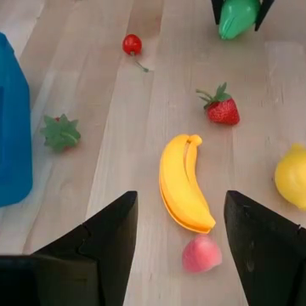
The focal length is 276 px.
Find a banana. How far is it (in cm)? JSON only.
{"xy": [183, 182], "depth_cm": 23.7}
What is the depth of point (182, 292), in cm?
22.1
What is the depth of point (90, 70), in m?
0.353
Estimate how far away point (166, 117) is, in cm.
30.9
